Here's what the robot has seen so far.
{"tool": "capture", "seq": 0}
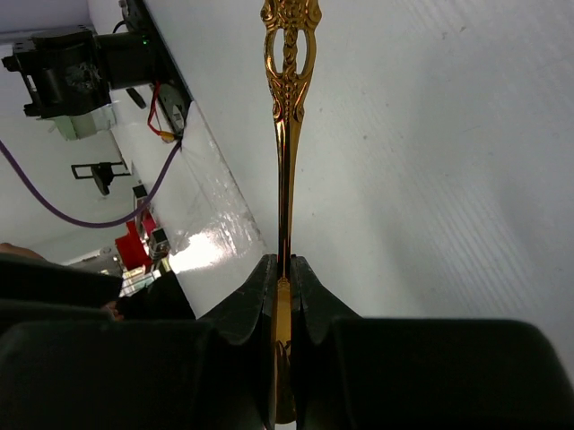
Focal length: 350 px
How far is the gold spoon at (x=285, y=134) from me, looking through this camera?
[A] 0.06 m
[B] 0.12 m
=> B
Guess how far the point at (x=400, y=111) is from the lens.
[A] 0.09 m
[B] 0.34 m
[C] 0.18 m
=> C
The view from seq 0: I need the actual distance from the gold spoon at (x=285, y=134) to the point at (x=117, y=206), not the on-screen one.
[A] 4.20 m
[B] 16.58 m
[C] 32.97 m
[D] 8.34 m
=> A
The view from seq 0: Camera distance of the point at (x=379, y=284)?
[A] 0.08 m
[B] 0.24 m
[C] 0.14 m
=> B
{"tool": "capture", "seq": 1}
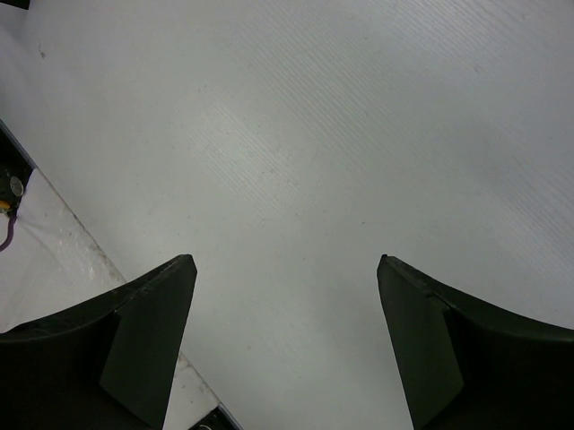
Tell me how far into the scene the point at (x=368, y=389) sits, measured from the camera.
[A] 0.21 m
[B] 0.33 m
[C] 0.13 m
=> B
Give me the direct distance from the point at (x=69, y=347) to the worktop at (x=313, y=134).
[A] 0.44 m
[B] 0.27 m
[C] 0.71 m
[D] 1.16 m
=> B
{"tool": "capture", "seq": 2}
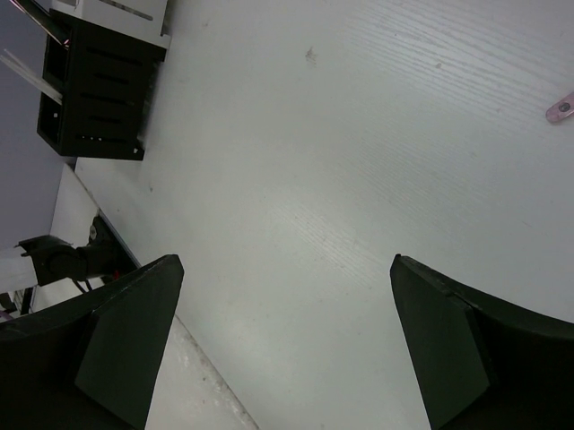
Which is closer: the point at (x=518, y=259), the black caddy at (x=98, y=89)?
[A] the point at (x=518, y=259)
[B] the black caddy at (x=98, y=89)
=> A
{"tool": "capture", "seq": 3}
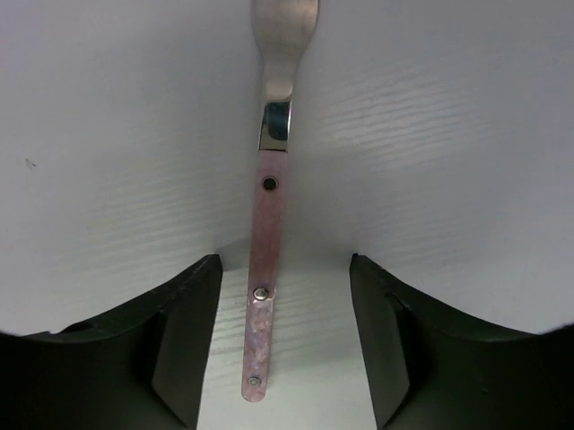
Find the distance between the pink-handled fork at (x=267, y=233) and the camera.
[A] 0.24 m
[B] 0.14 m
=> B
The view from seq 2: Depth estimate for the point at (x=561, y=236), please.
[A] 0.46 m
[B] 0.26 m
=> B
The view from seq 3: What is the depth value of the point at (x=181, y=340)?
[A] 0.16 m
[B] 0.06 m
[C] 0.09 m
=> C
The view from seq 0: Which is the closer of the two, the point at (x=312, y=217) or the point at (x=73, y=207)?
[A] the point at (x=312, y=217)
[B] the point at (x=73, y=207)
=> A
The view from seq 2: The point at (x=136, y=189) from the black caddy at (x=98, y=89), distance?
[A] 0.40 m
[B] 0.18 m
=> B
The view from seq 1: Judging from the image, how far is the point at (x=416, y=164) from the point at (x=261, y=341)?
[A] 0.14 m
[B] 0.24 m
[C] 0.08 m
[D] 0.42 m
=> B
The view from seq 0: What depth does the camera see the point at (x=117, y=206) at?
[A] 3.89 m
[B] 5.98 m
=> A
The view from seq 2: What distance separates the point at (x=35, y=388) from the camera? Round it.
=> 0.07 m
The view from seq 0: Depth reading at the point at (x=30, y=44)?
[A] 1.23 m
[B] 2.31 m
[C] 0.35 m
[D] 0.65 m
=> C
